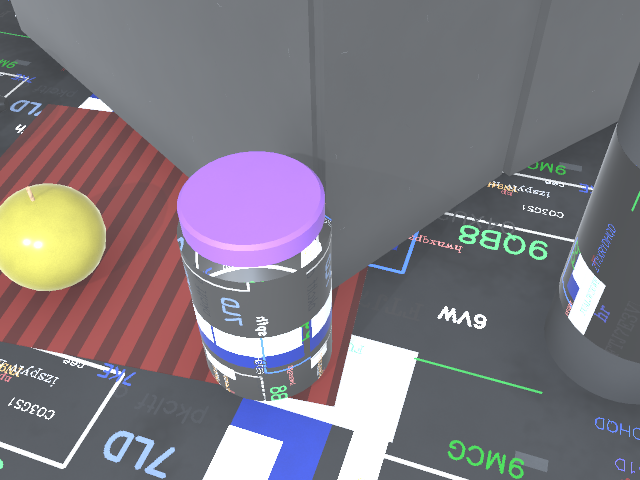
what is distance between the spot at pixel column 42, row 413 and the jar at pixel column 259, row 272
17.9 cm.
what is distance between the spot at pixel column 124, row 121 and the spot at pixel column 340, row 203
28.1 cm.
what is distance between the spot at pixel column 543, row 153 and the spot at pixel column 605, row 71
7.6 cm.
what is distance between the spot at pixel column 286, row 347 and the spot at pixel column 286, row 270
5.8 cm.
